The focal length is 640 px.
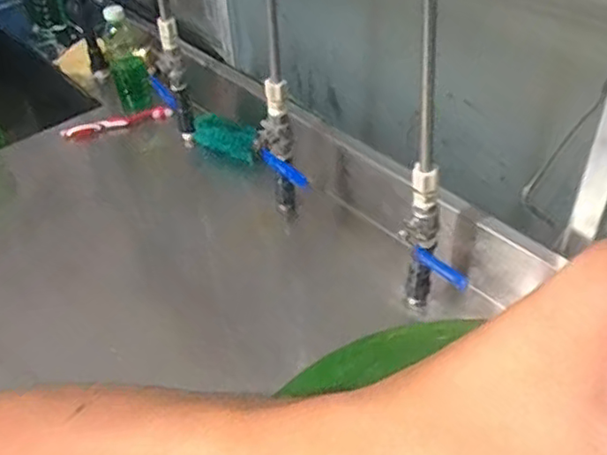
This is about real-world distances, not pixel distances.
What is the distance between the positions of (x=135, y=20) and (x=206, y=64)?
0.694ft

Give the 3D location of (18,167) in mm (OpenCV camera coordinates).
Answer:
(-495, -103, 1117)

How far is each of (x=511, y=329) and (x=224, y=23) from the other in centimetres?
102.7

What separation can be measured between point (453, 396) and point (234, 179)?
36.44 inches

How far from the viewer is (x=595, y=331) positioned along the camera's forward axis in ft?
0.446

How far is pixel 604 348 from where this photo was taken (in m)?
0.134

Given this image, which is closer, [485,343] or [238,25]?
[485,343]

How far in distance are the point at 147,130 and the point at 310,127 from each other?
0.386m

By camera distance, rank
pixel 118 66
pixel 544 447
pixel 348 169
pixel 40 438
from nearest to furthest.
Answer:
1. pixel 544 447
2. pixel 40 438
3. pixel 348 169
4. pixel 118 66

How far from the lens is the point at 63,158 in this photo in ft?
3.745

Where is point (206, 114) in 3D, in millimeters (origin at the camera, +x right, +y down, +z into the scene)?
(-154, -179, 1018)

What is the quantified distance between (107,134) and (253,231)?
31.6cm

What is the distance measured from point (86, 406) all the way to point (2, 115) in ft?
4.900

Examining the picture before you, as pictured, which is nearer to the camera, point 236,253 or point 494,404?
point 494,404

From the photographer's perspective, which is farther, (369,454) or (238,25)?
(238,25)

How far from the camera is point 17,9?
55.05 inches

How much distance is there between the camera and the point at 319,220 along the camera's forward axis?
0.934 m

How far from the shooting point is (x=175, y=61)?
3.087 ft

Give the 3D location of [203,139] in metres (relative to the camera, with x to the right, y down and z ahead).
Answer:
(-0.161, -0.141, 1.033)

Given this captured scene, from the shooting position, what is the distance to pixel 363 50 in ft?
2.854

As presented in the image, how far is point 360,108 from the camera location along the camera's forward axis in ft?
2.986

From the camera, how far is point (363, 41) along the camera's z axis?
2.829ft

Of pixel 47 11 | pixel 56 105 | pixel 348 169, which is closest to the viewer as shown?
pixel 348 169
